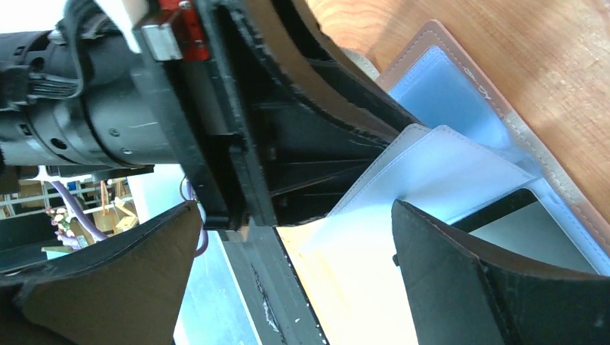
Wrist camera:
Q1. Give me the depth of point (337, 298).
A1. It's about 9.9 inches away.

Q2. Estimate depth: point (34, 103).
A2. About 4.3 inches from the camera.

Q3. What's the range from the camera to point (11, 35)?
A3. Somewhere near 4.5 inches.

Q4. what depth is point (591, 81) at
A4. About 4.7 inches.

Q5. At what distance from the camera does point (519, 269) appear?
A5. Roughly 2.8 inches.

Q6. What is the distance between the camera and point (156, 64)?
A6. Somewhere near 3.1 inches.

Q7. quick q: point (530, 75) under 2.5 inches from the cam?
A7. no

